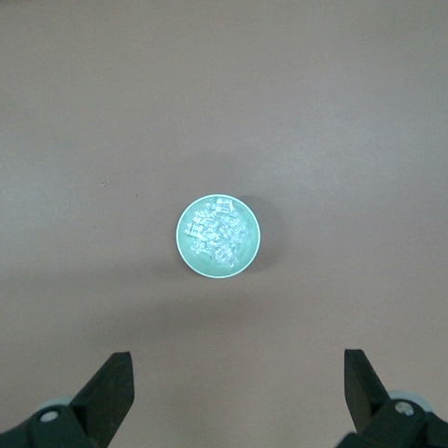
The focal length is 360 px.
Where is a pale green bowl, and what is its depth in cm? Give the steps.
Pixel: (201, 263)
Edge pixels: (176, 236), (259, 236)
Size in pixels = 259 - 176 = 83 px
True size: about 13.4 cm
Distance from the camera = focal length * true size / size in pixels = 360 * 13.4 / 83 = 58.1 cm
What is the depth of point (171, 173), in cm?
62.1
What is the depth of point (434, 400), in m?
0.650
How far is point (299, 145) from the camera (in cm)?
61.5
